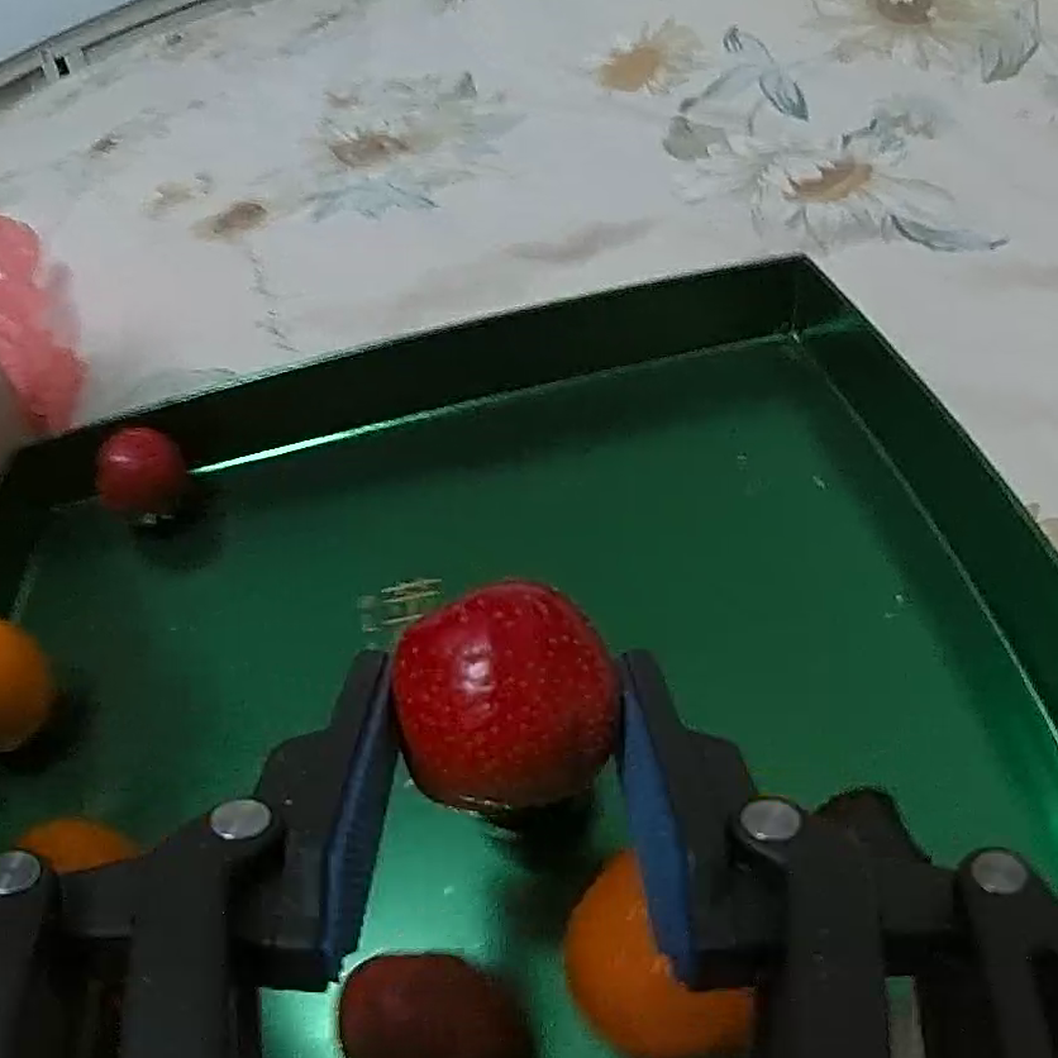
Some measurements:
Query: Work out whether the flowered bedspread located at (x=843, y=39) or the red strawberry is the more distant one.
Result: the flowered bedspread
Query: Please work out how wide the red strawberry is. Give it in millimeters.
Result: 33 mm
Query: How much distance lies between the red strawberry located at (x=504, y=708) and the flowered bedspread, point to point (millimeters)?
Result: 478 mm
